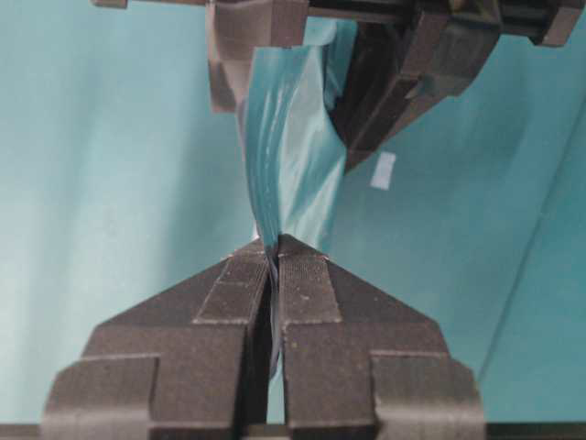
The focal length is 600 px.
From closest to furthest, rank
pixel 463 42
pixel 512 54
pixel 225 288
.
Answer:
pixel 225 288 → pixel 463 42 → pixel 512 54

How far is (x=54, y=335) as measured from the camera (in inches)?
12.84

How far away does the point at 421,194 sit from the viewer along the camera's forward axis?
0.987ft

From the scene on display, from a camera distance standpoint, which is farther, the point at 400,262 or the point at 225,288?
the point at 400,262

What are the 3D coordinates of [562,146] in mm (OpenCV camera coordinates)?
(135, -41, 294)

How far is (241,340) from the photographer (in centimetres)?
9.0

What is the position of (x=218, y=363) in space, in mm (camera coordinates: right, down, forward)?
(-10, 19, 82)

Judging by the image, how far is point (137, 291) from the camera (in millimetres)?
317

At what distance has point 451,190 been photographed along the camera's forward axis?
0.986 ft

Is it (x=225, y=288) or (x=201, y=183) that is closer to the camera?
(x=225, y=288)

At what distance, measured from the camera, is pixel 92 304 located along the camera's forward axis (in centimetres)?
32.0

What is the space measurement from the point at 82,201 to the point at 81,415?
23.6cm

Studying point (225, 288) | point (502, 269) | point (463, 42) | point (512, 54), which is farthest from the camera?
point (502, 269)

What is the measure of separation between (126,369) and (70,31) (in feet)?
0.76

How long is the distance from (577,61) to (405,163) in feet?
0.30

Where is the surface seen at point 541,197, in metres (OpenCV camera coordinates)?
(0.129, -0.016, 0.303)

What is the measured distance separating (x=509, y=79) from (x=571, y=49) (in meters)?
0.03

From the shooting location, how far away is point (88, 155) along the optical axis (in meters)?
0.29

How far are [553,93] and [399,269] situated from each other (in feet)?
0.37

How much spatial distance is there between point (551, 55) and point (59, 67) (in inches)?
9.01

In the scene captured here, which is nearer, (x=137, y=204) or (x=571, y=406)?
(x=137, y=204)

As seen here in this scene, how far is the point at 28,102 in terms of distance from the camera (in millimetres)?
280

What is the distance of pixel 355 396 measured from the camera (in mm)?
77
